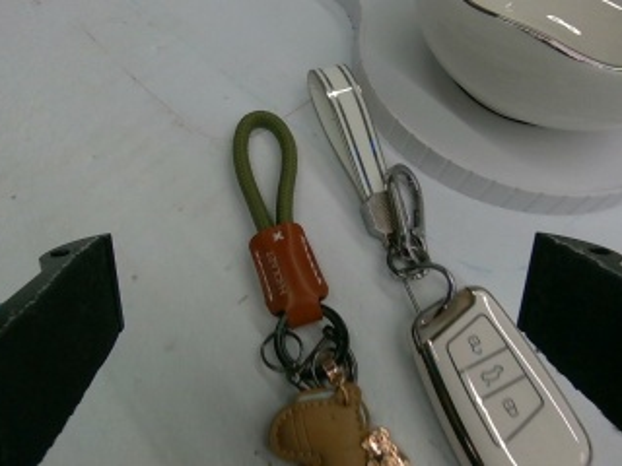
<question>Check whether the distance from the camera to the white-strapped car key fob @ (496, 381) exceeds 9in.</question>
<answer>no</answer>
<question>The point at (477, 420) is how far from the camera, in inches? Digits only.</question>
<answer>5.5</answer>
<question>Let me know the depth of the white bowl @ (564, 47). Report lengths in inches. Digits only.</question>
<answer>5.6</answer>
<question>Depth reading at the point at (210, 247), in inches? Digits only.</question>
<answer>6.8</answer>
<question>Relative to the camera, is the point at (24, 325) nearer than the point at (30, 33)?</question>
<answer>yes</answer>
<question>How much distance separates the camera from the point at (78, 373), in inches? Digits only.</question>
<answer>2.8</answer>
<question>Depth estimate for the point at (471, 366), please. Report lengths in inches. Digits only.</question>
<answer>5.8</answer>
